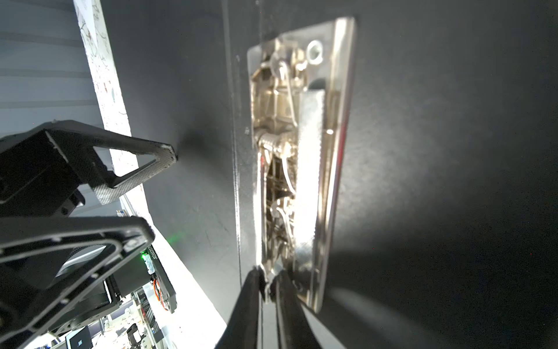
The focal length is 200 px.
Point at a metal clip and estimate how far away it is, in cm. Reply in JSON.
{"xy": [309, 56], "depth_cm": 5.9}
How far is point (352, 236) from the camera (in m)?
0.065
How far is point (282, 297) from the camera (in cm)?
7.5
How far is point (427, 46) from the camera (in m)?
0.042
